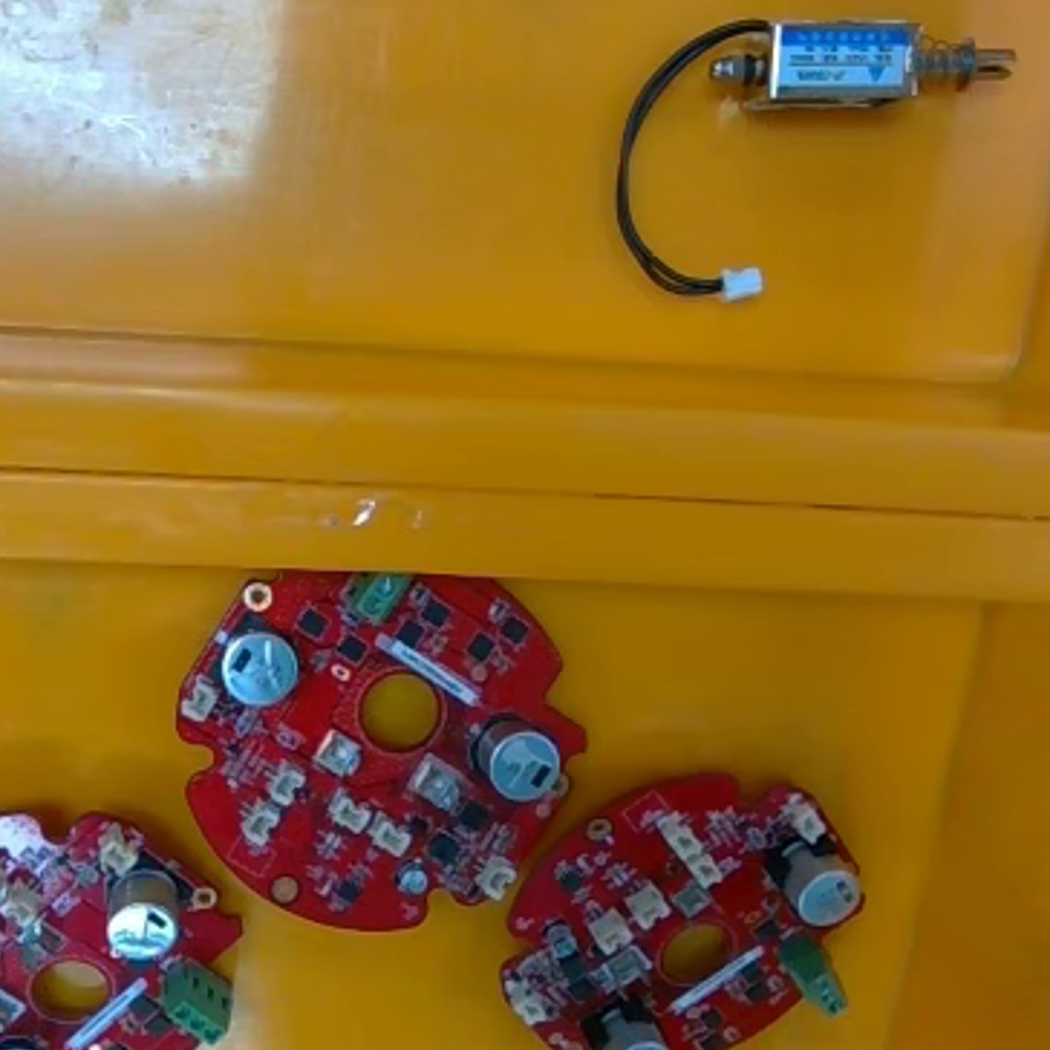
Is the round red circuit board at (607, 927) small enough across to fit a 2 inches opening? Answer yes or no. No
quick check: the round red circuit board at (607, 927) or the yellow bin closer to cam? yellow bin
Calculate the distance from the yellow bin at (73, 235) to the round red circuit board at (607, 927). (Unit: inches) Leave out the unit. 7.8
